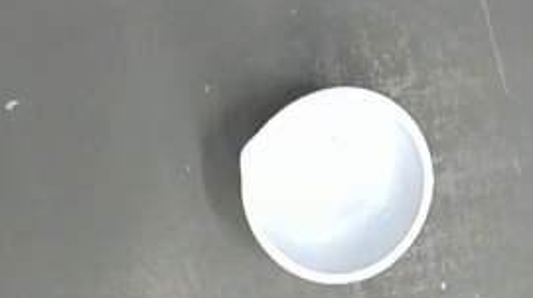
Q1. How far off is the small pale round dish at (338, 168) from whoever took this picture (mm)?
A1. 263

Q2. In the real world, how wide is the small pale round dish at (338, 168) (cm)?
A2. 6.5

